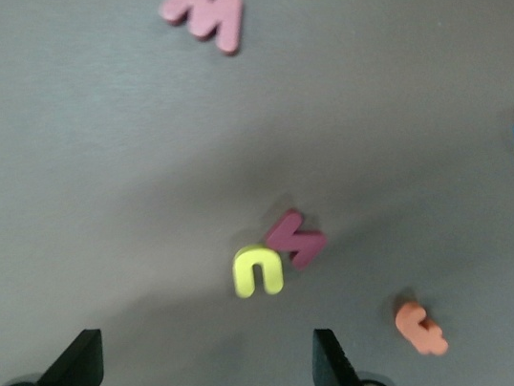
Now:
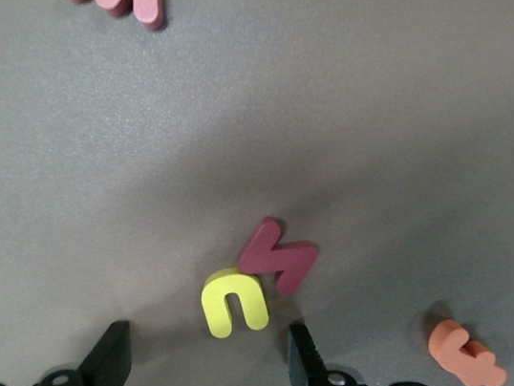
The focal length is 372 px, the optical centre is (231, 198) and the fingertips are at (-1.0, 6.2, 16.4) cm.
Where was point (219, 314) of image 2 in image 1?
[245, 278]
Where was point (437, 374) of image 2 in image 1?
[398, 341]
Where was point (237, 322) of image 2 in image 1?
[257, 286]
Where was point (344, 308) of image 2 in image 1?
[337, 285]
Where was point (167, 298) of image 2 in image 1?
[204, 263]
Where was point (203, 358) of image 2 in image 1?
[224, 313]
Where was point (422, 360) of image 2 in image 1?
[389, 330]
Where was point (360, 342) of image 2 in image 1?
[345, 313]
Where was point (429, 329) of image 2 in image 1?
[398, 307]
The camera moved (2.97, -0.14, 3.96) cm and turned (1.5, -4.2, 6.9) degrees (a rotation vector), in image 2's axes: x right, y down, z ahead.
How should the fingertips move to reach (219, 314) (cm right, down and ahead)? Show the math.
Same point in image 1: (245, 278)
Lens distortion: small
Without the rotation = (245, 278) rotated by (-1.5, 4.2, -6.9) degrees = (283, 285)
Disparity in x = 283 - 219 = 64 px
Pixels from centre = 283 - 231 = 52 px
Depth = (focal length · move right - pixels from centre · move ahead) / disparity = (372 · 2.97 - 52 · 3.96) / 64 = (1104.84 - 205.92) / 64 = 898.92 / 64 = 14.0 cm
Right of the camera = (x - centre x) · depth / focal length = (219 - 231) · 14.0 / 372 = -0.5 cm
Down from the camera = (y - centre y) · depth / focal length = (314 - 198) · 14.0 / 372 = 4.4 cm
Offset = (right, down, depth) - fingertips = (-0.5, 4.4, 14.0) - (-1.0, 6.2, 16.4) = (0.5, -1.8, -2.4) cm
Would the fingertips close on that exact spot? no
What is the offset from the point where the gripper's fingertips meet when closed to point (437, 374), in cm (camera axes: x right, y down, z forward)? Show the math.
Same point in image 1: (398, 341)
Lens distortion: small
Without the rotation = (398, 341) rotated by (-1.5, 4.2, -6.9) degrees = (451, 334)
Disparity in y = 334 - 374 = -40 px
Pixels from centre = 334 - 198 = 136 px
Depth = (focal length · move down - pixels from centre · move ahead) / disparity = (372 · (-0.14) - 136 · 3.96) / (-40) = (-52.08 - 538.56) / (-40) = -590.64 / (-40) = 14.8 cm
Right of the camera = (x - centre x) · depth / focal length = (437 - 231) · 14.8 / 372 = 8.2 cm
Down from the camera = (y - centre y) · depth / focal length = (374 - 198) · 14.8 / 372 = 7.0 cm
Offset = (right, down, depth) - fingertips = (8.2, 7.0, 14.8) - (-1.0, 6.2, 16.4) = (9.2, 0.8, -1.6) cm
Would the fingertips close on that exact spot? no
